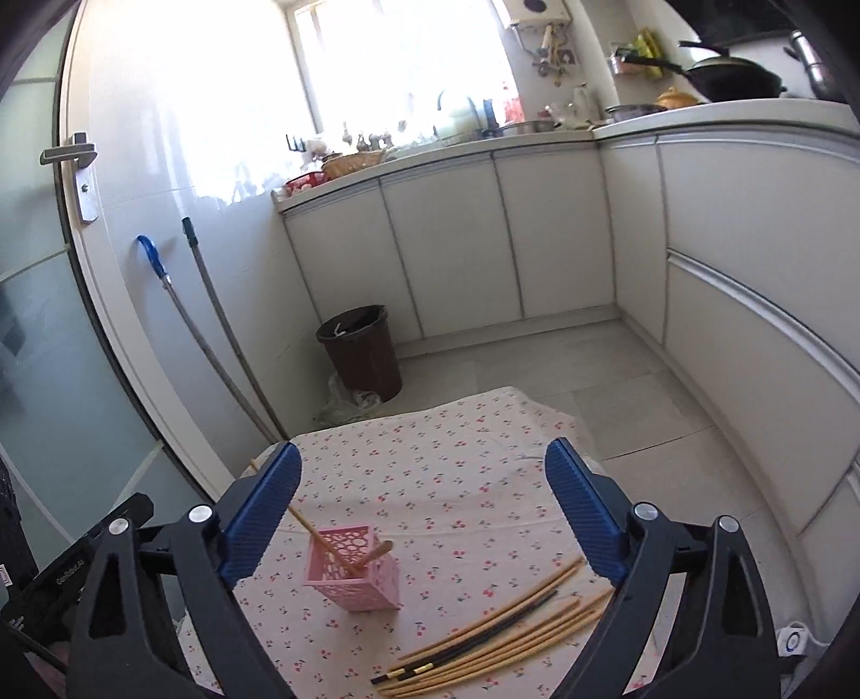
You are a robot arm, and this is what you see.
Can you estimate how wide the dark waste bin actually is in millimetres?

216 millimetres

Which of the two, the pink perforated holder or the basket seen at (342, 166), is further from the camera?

the basket

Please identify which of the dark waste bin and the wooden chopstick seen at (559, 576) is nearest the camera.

the wooden chopstick

